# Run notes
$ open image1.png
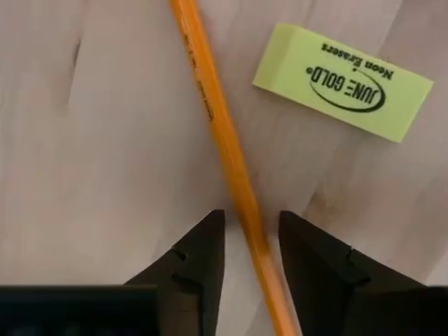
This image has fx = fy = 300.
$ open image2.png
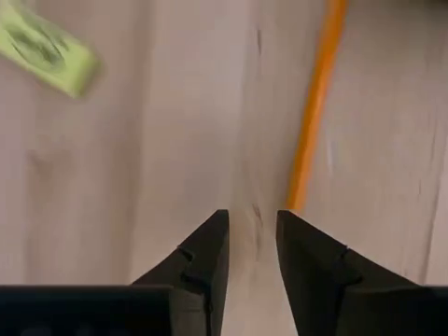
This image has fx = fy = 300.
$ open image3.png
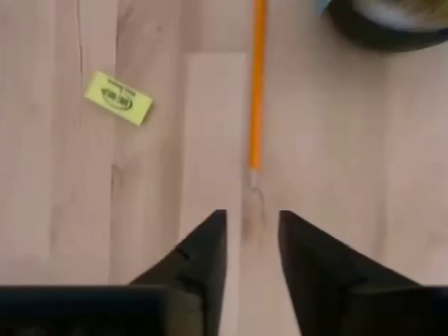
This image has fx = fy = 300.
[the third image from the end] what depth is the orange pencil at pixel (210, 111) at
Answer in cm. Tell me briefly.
About 8.7 cm.

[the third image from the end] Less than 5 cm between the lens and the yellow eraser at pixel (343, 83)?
no

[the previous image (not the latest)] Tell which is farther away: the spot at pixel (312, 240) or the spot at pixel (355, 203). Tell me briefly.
My answer is the spot at pixel (355, 203).

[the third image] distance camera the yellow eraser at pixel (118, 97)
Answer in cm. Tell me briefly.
Its depth is about 20.9 cm.

